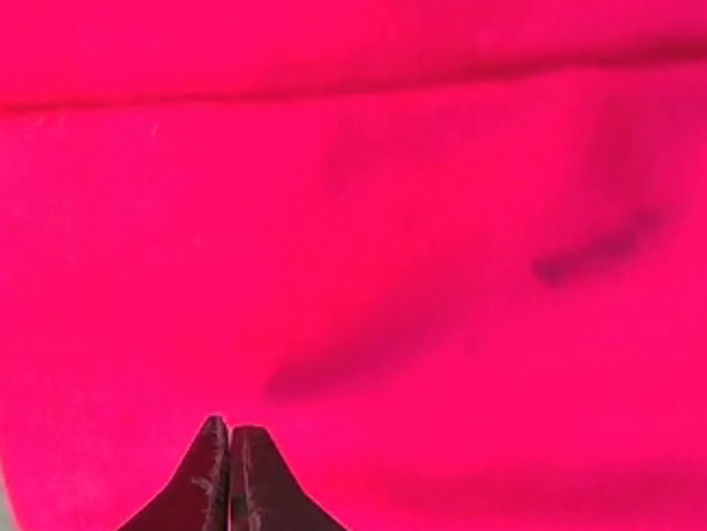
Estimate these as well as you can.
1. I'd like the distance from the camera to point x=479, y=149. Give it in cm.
14.7 cm
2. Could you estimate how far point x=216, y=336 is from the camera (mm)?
161 mm
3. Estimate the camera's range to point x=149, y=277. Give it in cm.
16.0 cm
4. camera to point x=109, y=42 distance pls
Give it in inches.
6.1 in
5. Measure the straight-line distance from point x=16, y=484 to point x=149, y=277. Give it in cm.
5.6 cm
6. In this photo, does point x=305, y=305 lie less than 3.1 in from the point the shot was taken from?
No
